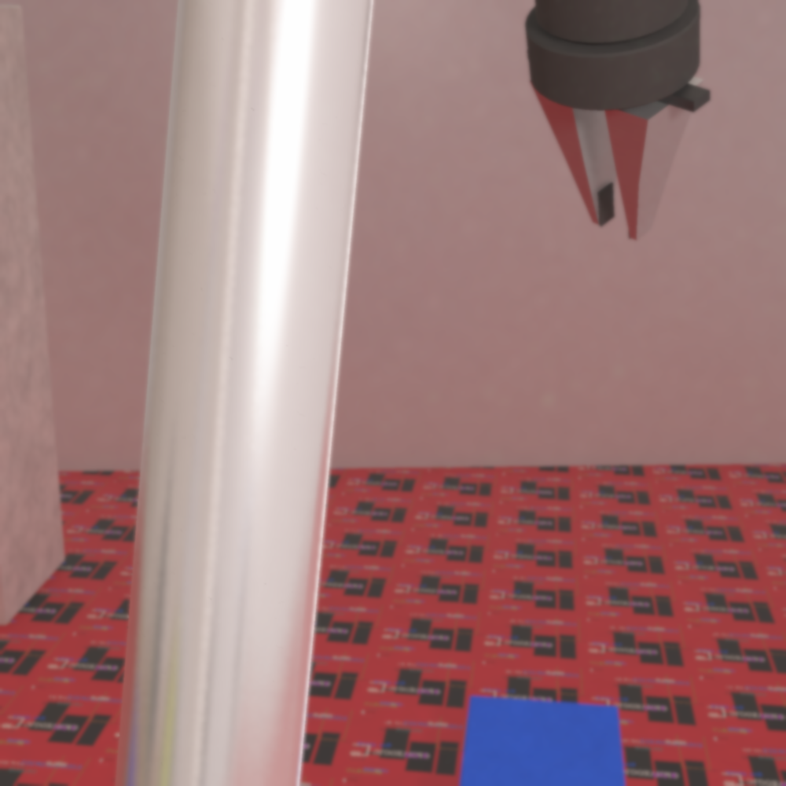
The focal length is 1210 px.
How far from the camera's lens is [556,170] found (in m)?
3.22

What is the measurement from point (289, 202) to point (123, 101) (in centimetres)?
301.9

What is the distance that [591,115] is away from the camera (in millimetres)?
567

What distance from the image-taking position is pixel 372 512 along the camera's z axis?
3122 millimetres

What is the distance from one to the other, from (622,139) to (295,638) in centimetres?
34.8

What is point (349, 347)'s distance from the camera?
3330 millimetres

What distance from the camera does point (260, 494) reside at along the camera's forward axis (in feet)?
0.84

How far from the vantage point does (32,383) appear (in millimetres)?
2602

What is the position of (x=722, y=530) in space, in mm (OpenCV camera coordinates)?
(824, 345, 3029)

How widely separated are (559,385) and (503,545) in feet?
2.08

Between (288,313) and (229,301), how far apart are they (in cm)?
1.2

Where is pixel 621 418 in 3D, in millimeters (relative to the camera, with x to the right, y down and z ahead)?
(647, 72, 3432)

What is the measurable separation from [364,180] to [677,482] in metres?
1.19

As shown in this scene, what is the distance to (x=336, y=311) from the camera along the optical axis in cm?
26.4

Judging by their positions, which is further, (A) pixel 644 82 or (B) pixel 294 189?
(A) pixel 644 82

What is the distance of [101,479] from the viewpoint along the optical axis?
3334 mm

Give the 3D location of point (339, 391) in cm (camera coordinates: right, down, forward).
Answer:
(-15.0, -0.5, 336.5)

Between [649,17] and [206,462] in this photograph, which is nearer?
[206,462]

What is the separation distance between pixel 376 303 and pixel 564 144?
272.5 centimetres

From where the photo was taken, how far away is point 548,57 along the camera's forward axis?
1.702 ft
